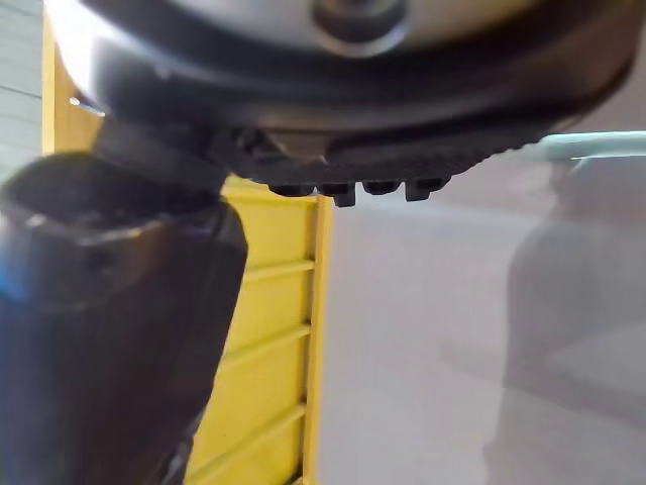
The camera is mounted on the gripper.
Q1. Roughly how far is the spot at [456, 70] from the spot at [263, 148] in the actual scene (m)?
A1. 0.036 m

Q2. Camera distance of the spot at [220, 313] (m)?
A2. 0.074 m

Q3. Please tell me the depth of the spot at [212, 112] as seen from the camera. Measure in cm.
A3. 5.2 cm

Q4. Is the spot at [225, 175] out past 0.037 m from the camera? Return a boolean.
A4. True

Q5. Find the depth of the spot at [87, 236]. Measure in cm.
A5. 4.1 cm

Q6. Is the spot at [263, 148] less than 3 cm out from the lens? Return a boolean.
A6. False

